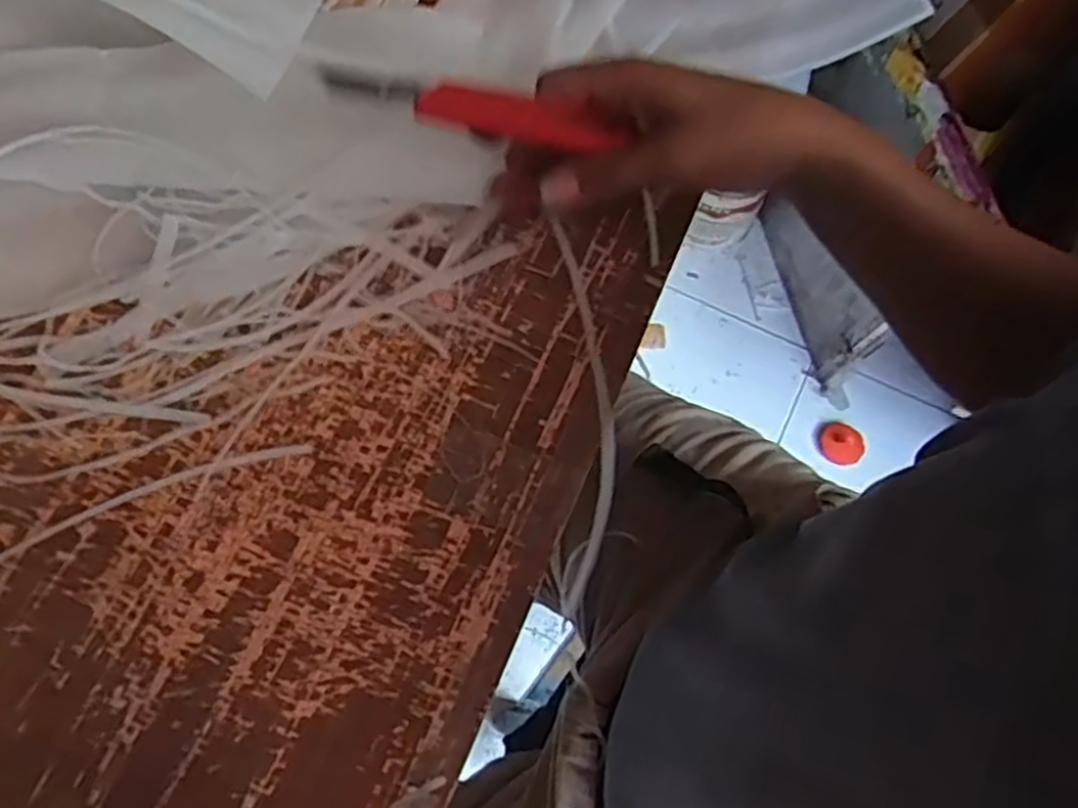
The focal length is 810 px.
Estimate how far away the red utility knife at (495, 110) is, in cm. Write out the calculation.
Edge pixels: (323, 81), (633, 137)
Actual size across the line of sight ≈ 16.0 cm
Size in pixels = √((633 - 323)² + (137 - 81)²) = 315 px
Depth = focal length · actual size / size in pixels = 810 · 16.0 / 315 = 41.1 cm
